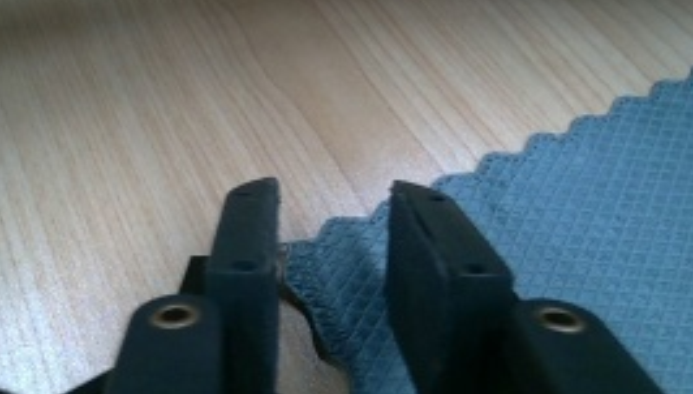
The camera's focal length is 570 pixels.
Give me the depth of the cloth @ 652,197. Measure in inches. 5.2
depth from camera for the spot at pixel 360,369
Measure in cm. 9.6
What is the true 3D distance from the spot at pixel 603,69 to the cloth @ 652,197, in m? 0.039
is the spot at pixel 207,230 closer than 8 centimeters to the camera no
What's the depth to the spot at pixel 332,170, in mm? 126
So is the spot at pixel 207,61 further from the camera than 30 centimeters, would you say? no
